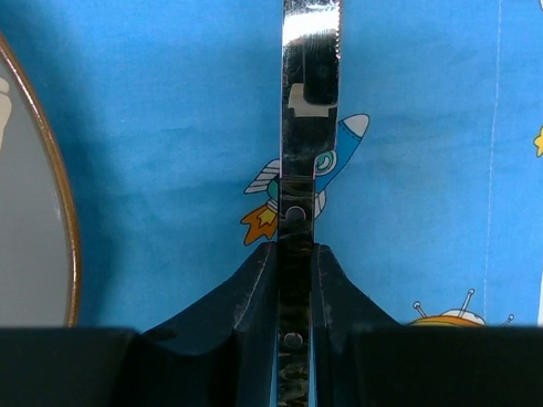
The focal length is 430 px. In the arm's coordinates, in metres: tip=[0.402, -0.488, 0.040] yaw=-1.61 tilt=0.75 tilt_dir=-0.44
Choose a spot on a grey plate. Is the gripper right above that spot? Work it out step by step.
Grey plate: pixel (7, 208)
Where the gripper would land: (296, 252)
Gap right in the image ~ -0.082 m
Gap up in the image ~ 0.022 m
Image right, in the arm's axes = (cos(yaw), sin(yaw)) = (cos(-1.61), sin(-1.61)) = (-0.039, -0.999)
Image up, in the arm's axes = (-sin(yaw), cos(yaw)) = (0.999, -0.039)
Move = gap right * image right + gap up * image up = -0.082 * (-0.039, -0.999) + 0.022 * (0.999, -0.039) = (0.025, 0.081) m
Goal = tip + move = (0.402, -0.488) + (0.025, 0.081) = (0.427, -0.407) m
Length of the move = sqrt(0.025**2 + 0.081**2) = 0.085 m
Lined up (within 0.02 m)? 0.085 >= 0.02, so no
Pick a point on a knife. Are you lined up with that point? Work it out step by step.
Knife: pixel (311, 41)
Where the gripper would land: (296, 252)
Gap right in the image ~ -0.002 m
Gap up in the image ~ 0.066 m
Image right, in the arm's axes = (cos(yaw), sin(yaw)) = (cos(-1.61), sin(-1.61)) = (-0.039, -0.999)
Image up, in the arm's axes = (-sin(yaw), cos(yaw)) = (0.999, -0.039)
Move = gap right * image right + gap up * image up = -0.002 * (-0.039, -0.999) + 0.066 * (0.999, -0.039) = (0.066, -0.001) m
Goal = tip + move = (0.402, -0.488) + (0.066, -0.001) = (0.468, -0.489) m
Length of the move = sqrt(0.066**2 + (-0.001)**2) = 0.066 m
Lined up (within 0.02 m)? 0.066 >= 0.02, so no
